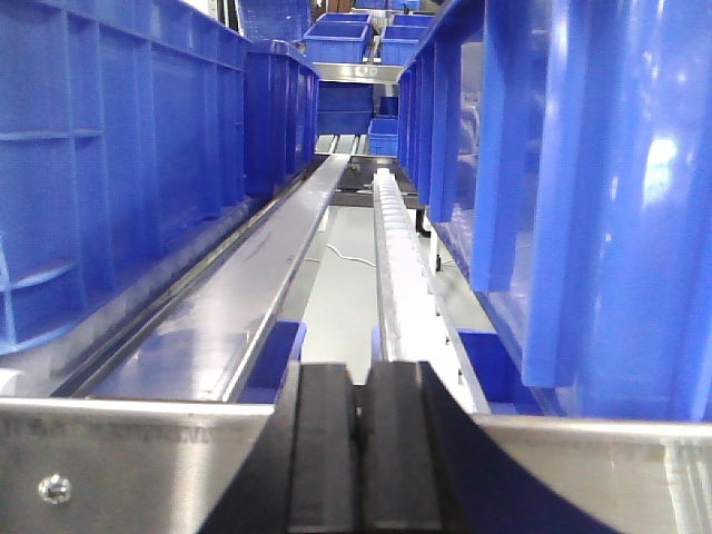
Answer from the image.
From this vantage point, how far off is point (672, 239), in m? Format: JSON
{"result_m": 0.164}
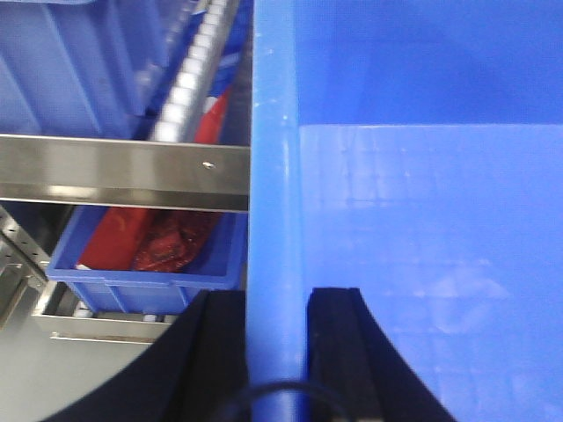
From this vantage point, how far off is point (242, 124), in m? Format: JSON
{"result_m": 0.514}
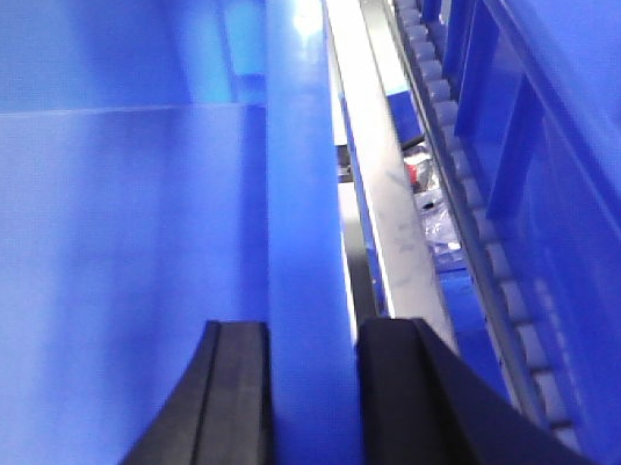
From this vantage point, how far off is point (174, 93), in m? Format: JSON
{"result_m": 0.292}
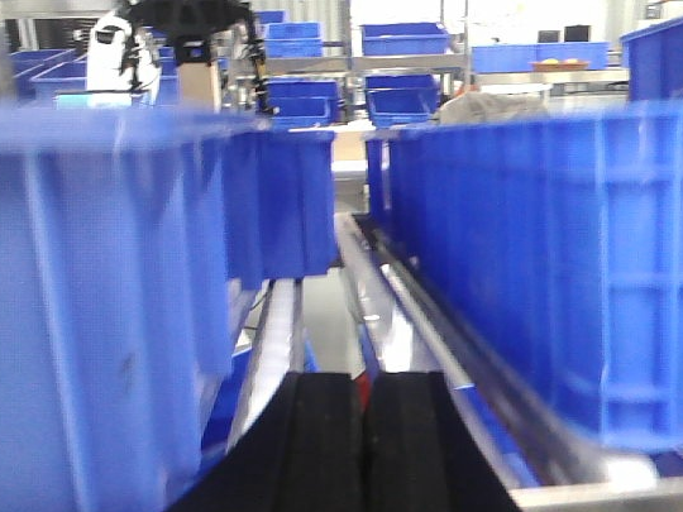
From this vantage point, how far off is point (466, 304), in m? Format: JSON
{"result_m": 0.528}
